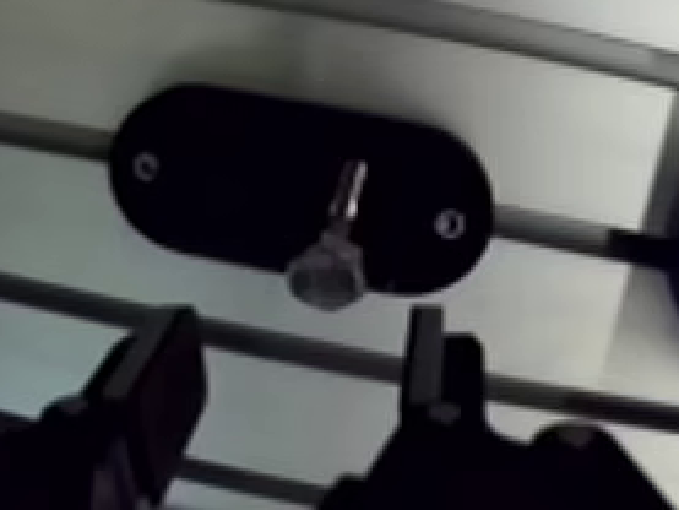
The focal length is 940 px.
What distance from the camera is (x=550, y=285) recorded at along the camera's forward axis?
25.5 cm

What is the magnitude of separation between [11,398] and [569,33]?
20.6 centimetres

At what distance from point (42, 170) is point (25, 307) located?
45 mm

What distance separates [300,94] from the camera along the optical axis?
0.808ft

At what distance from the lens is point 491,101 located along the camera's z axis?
24.0cm

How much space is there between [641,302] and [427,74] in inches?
3.41

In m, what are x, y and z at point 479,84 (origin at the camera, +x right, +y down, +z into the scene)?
(0.036, -0.044, 0.239)

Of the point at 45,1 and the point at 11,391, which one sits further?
the point at 11,391

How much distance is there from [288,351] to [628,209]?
0.11 metres

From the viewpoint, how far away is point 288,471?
0.942ft

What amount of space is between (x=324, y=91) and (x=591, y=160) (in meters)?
0.07

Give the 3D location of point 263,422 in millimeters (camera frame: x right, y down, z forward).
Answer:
(-23, 51, 283)

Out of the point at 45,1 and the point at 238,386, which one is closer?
the point at 45,1

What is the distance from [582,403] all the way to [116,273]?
0.14 metres

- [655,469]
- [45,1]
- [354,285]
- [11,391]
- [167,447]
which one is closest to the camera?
[167,447]

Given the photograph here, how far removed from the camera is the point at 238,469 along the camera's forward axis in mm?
301

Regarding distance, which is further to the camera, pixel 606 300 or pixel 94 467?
pixel 606 300

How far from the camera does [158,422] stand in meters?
0.15

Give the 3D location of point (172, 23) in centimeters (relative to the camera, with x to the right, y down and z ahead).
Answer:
(-4.5, -6.1, 24.4)

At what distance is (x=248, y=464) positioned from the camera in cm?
28.8

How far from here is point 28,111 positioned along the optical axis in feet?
0.85

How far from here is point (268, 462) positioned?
0.941 ft

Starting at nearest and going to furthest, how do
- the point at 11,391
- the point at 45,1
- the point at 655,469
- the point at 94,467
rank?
1. the point at 94,467
2. the point at 45,1
3. the point at 655,469
4. the point at 11,391
